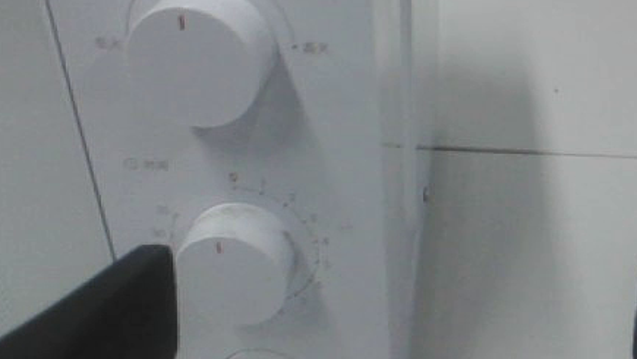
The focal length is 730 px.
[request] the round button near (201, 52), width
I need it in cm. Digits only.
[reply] 4.0
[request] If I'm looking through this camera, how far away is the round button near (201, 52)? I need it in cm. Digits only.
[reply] 19.1
